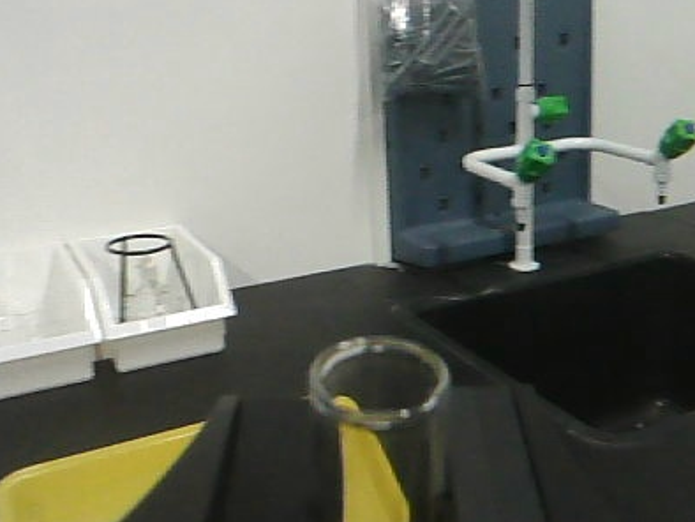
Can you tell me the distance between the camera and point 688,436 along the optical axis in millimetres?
848

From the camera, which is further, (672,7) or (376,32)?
(672,7)

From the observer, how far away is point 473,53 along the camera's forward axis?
4.157ft

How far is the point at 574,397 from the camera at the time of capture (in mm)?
1354

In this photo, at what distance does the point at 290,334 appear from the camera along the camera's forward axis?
3.691 ft

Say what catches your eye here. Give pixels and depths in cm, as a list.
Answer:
- black sink (658, 337): 140.9 cm

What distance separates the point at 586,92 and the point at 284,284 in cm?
60.4

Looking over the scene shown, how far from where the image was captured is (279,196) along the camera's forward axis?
129.1cm

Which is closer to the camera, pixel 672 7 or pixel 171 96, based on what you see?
pixel 171 96

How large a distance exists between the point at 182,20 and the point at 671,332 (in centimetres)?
89.3

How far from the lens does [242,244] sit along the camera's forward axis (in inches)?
50.58

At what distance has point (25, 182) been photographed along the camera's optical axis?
112.8cm

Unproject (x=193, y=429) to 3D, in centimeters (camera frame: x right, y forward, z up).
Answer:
(-14.3, 82.4, -15.7)

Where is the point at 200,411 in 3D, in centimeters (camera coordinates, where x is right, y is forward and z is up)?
(-15.5, 93.4, -16.0)

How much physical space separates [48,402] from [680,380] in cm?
97.0

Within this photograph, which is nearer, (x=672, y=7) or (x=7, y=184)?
(x=7, y=184)

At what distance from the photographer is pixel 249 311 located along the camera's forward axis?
120.7 centimetres

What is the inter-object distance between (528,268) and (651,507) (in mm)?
615
